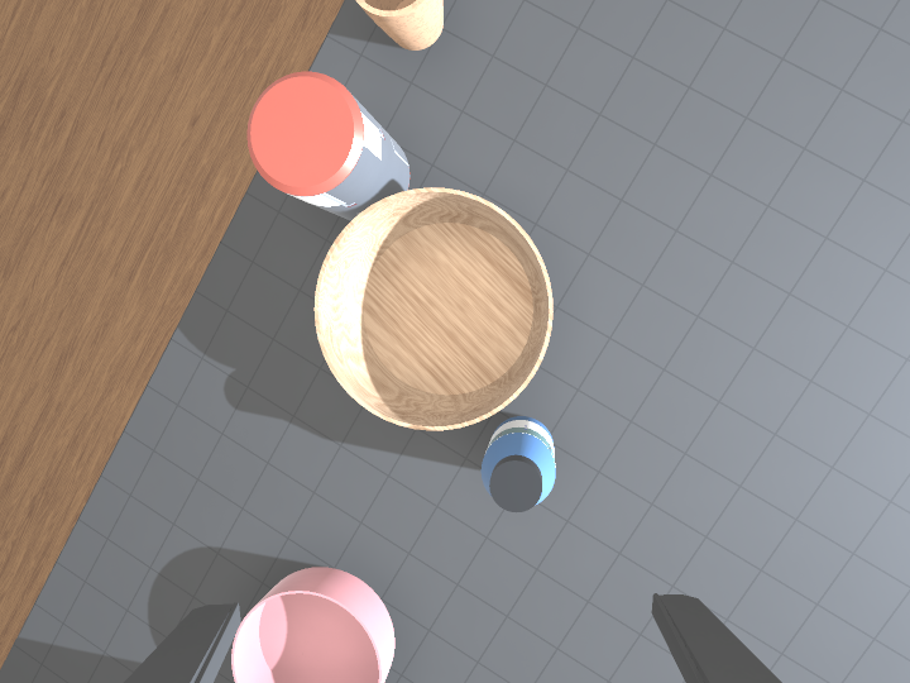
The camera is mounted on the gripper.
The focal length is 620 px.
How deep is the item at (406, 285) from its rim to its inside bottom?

Approximately 63 millimetres

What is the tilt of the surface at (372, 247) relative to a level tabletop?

Approximately 75°

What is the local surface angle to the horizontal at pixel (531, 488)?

Approximately 0°

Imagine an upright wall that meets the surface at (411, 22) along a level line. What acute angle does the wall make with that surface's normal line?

Approximately 85°

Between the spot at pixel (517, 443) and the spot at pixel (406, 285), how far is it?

Approximately 146 millimetres

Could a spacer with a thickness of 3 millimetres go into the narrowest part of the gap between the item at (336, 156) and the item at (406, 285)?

Yes

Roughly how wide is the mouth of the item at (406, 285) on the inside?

Approximately 145 millimetres

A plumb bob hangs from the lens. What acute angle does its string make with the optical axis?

Approximately 9°

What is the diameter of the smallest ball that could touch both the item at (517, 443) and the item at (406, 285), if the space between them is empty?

Approximately 15 millimetres

